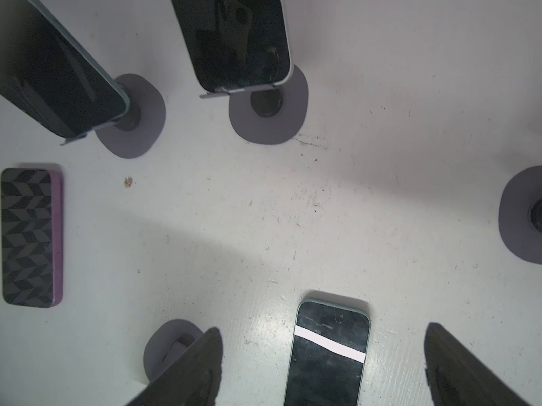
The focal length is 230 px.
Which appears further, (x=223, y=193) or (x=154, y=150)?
(x=154, y=150)

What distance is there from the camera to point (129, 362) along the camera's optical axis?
277mm

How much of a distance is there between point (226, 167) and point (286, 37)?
0.134 m

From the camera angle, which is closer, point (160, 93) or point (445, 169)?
point (445, 169)

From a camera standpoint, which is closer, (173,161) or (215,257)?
(215,257)

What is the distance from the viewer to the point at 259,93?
239mm

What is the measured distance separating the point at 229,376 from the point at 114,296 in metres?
0.153

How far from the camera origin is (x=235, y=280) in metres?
0.244

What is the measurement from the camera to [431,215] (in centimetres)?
18.8

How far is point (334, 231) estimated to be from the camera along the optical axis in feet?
0.706

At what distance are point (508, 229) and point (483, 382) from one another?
0.198m

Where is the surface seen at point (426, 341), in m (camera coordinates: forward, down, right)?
(0.074, 0.050, 0.059)

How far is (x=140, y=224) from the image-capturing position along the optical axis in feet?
0.927

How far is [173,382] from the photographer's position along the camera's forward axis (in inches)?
2.73

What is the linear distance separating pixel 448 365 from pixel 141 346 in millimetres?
306

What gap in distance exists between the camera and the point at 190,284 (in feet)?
0.853

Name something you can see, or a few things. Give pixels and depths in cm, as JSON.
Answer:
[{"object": "flat phone", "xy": [326, 355], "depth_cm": 20.4}, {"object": "lip", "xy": [221, 92], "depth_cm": 18.0}]

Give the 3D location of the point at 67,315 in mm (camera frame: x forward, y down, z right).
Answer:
(305, 122, -227)
